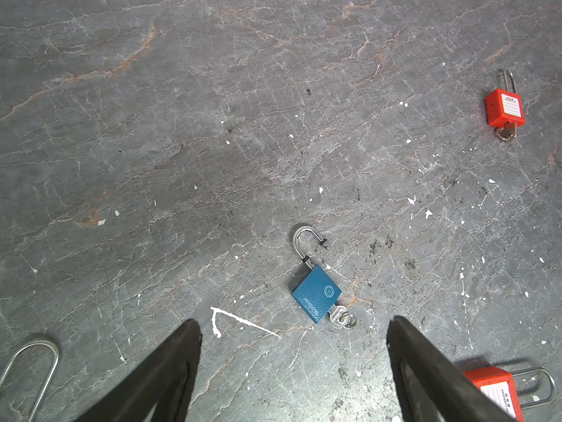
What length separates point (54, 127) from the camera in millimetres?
245

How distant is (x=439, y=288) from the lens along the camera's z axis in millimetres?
252

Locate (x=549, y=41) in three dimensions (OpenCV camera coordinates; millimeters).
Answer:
(480, -282, 379)

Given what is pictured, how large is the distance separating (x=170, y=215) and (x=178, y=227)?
0.014m

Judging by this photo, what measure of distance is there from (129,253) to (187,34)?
24.6 cm

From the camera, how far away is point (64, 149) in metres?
0.241

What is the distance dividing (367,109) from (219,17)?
221 mm

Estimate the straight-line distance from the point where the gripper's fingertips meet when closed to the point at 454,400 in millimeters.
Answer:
54

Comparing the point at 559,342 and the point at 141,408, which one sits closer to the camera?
the point at 141,408

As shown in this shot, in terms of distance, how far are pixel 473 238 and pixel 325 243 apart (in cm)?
18.6

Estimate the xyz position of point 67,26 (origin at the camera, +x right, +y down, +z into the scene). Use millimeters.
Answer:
(-238, -193, 271)

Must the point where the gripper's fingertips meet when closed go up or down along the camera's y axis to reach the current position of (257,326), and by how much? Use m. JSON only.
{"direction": "down", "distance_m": 0.052}

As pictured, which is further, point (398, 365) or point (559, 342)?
point (559, 342)

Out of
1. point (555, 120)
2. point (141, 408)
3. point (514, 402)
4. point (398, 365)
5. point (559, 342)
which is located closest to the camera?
point (141, 408)

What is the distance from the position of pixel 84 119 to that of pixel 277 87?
207mm

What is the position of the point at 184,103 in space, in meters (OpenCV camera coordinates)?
(-0.107, -0.112, 0.267)

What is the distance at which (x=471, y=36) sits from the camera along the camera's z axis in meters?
0.355

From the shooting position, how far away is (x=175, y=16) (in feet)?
0.959

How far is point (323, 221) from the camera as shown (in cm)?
25.5

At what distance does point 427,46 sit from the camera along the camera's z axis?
0.336 m

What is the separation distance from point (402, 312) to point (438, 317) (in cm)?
4.2

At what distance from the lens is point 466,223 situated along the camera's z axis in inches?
10.80

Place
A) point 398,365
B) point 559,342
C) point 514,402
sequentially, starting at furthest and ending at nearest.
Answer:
point 559,342
point 514,402
point 398,365

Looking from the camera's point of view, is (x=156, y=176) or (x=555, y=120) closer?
(x=156, y=176)

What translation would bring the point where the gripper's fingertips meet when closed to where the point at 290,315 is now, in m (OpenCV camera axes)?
(0.005, 0.046, 0.134)

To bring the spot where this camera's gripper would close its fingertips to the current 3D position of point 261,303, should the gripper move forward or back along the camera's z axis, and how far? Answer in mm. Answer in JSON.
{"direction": "forward", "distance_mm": 133}

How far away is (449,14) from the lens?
1.181ft
